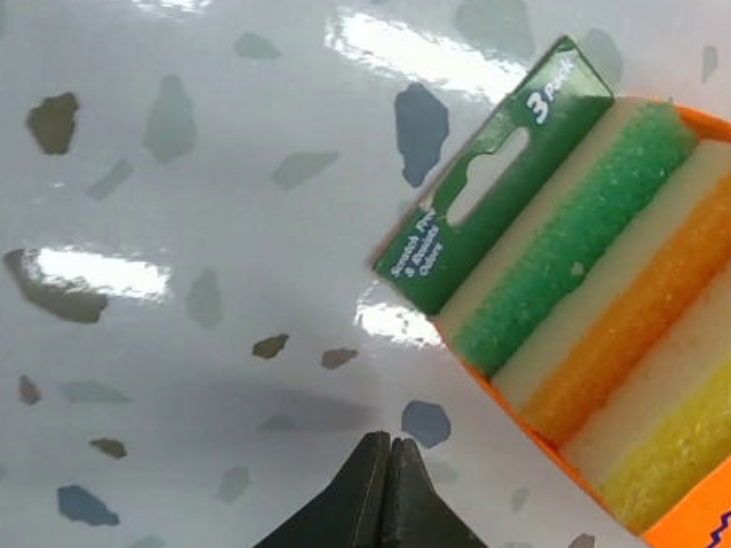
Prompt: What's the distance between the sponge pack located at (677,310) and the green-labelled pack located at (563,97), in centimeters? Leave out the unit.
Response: 5.9

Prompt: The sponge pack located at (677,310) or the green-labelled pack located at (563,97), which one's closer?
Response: sponge pack

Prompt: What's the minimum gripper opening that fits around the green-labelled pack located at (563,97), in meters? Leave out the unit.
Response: 0.020

